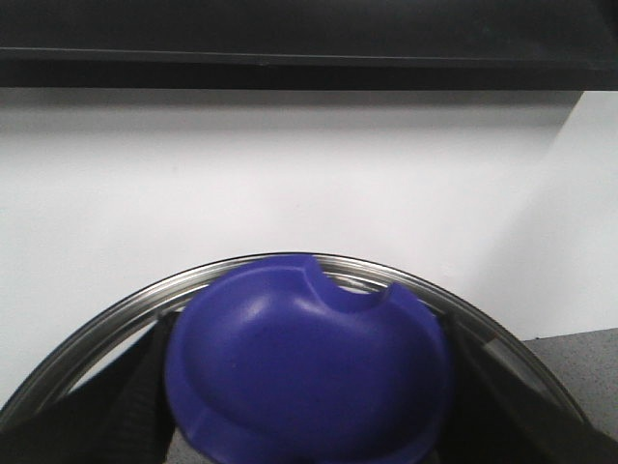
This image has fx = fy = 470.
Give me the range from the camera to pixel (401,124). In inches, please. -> about 16 in
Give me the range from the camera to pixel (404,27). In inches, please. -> about 12 in
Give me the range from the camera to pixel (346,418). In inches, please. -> about 4 in
